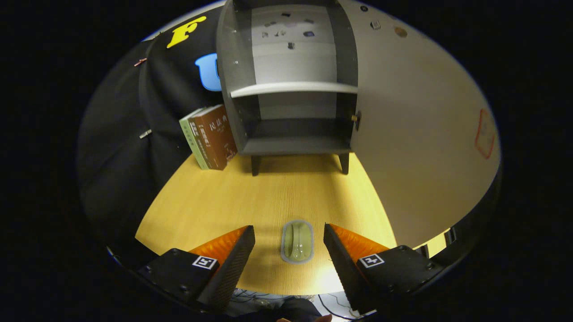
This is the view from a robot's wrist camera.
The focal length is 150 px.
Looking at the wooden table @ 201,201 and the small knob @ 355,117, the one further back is the wooden table.
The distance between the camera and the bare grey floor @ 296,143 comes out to 45.4 centimetres.
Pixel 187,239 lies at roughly 30.6 centimetres from the camera.
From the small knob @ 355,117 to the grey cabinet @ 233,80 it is 35.5 centimetres.
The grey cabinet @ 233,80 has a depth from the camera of 31.6 centimetres.
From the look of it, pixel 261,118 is 67.8 centimetres from the camera.
